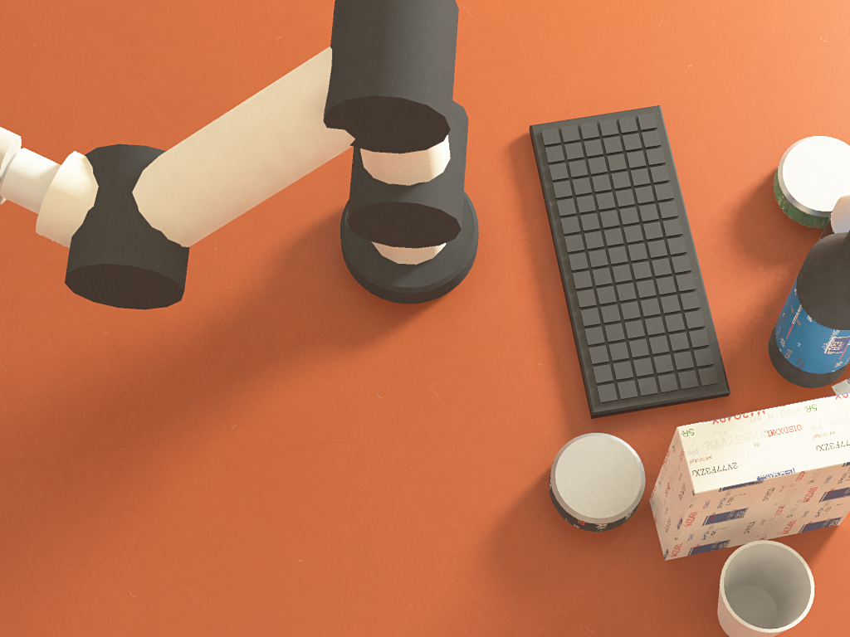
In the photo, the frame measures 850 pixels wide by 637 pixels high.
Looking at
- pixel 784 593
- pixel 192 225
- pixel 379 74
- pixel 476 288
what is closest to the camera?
pixel 379 74

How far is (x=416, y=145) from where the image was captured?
159.3cm

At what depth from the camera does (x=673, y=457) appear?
65.29 inches

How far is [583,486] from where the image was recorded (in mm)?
1785

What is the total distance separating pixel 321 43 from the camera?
1.988 meters

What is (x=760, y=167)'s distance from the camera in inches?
76.33

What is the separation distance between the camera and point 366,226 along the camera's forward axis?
1.748m

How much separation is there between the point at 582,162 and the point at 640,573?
40.2cm

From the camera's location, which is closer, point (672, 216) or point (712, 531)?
point (712, 531)

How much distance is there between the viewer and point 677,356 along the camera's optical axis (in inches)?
72.82

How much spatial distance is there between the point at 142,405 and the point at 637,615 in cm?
49.2

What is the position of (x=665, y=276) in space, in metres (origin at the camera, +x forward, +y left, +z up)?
(1.882, -0.226, 0.039)

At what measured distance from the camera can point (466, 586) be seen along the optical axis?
1788 millimetres

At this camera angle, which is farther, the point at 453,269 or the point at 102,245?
the point at 453,269

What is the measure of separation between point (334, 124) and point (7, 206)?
0.486 meters

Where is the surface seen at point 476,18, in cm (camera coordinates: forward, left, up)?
(199.8, -5.2, 30.0)

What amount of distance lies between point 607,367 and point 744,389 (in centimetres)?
13.1

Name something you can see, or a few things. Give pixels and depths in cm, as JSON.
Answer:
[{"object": "keyboard", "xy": [627, 262], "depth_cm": 188.7}, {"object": "cup", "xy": [764, 590], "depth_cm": 178.3}]
